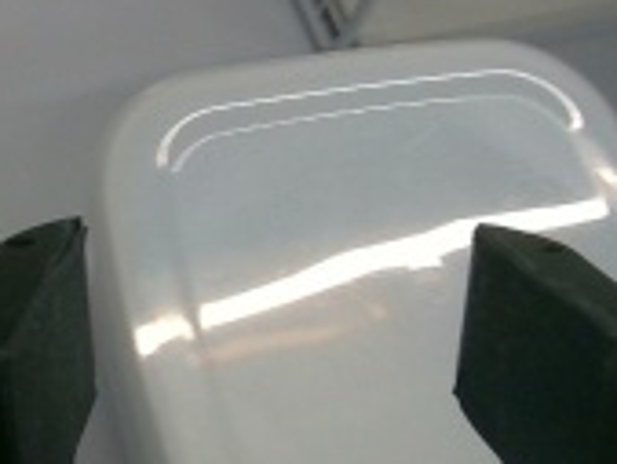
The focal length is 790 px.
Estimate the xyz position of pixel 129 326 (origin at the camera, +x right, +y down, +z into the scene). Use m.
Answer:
(-0.032, 0.017, 0.137)

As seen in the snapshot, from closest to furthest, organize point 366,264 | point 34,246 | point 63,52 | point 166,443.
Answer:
point 34,246, point 166,443, point 366,264, point 63,52

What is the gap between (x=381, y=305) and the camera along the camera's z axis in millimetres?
151

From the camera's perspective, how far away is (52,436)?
0.282ft

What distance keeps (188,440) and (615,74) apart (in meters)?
0.222

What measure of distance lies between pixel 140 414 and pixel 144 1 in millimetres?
152

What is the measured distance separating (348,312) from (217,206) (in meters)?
0.032

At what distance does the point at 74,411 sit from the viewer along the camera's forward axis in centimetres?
9.7

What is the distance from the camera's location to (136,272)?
0.461ft

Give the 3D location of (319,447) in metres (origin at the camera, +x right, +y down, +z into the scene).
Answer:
(0.002, 0.038, 0.136)

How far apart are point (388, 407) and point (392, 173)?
0.048 metres

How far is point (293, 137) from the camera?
161mm

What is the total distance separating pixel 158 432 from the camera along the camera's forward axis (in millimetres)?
131

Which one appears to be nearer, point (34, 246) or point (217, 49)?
point (34, 246)

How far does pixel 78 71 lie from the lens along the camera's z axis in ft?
0.736

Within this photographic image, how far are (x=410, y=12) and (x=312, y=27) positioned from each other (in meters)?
0.030

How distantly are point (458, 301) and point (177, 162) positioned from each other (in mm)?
61

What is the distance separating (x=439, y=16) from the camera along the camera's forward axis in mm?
257

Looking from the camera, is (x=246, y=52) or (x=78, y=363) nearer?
(x=78, y=363)

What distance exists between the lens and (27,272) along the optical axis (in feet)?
0.298

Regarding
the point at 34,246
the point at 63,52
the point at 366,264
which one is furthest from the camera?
the point at 63,52

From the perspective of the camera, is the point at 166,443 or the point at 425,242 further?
the point at 425,242

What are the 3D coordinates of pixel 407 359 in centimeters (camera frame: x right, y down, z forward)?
(1.8, 2.4, 14.9)
